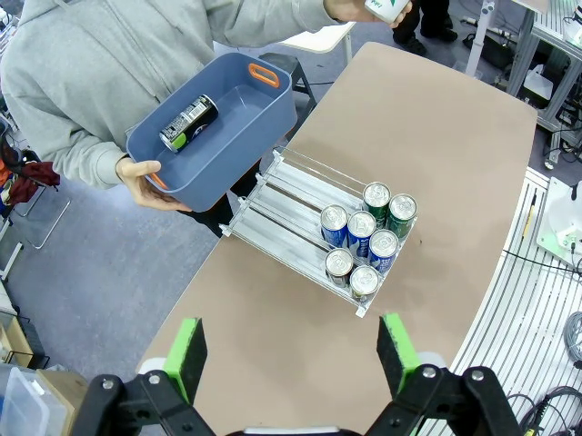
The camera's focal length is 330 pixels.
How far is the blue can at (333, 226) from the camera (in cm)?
60.5
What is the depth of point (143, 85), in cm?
55.6
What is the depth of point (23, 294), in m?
1.874
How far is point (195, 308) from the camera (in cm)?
71.8
